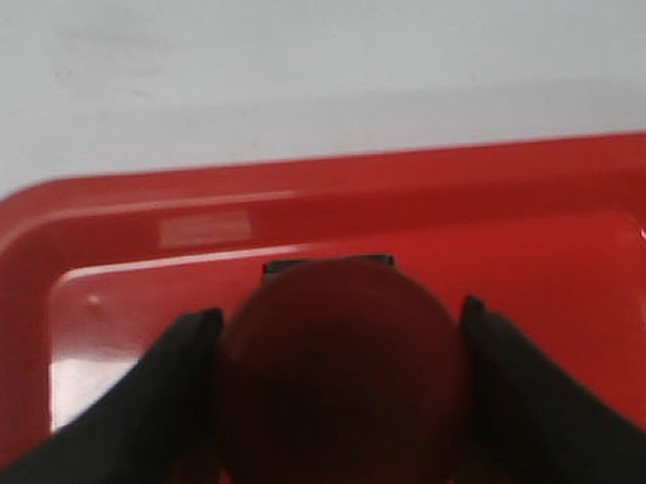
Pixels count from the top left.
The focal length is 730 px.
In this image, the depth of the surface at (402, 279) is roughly 109 millimeters.
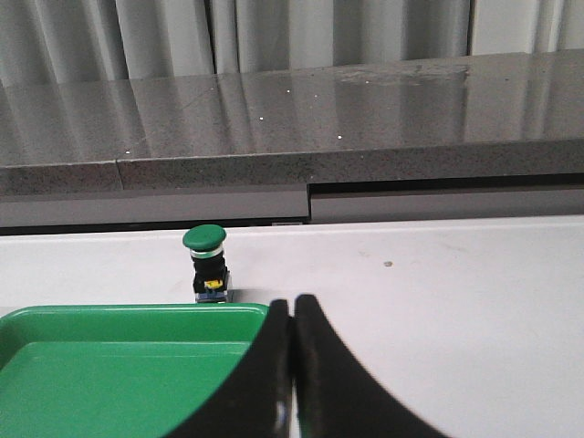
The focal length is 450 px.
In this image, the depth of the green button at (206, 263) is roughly 393 millimeters.
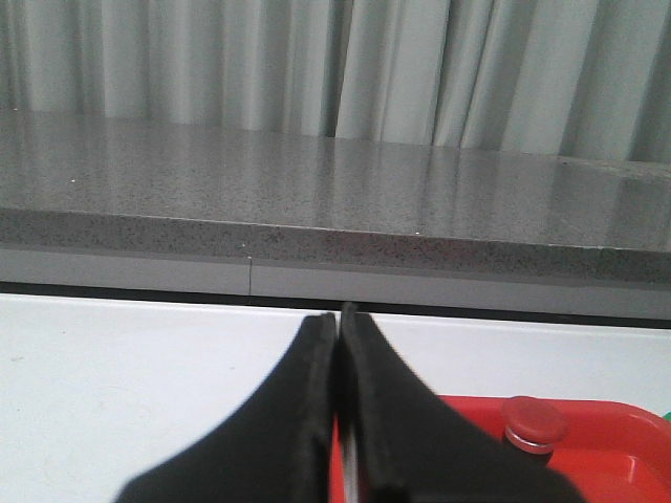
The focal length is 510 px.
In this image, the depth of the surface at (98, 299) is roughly 559 millimeters.
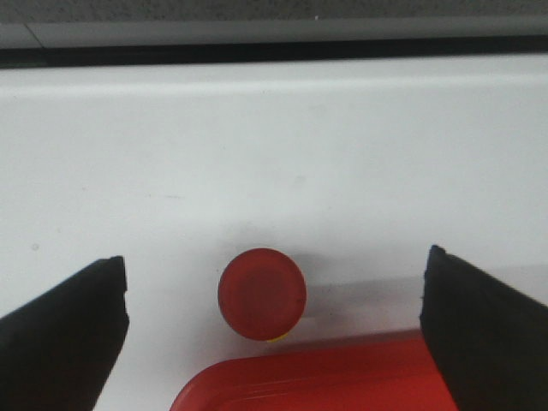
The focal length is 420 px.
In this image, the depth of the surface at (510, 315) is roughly 72 millimeters.
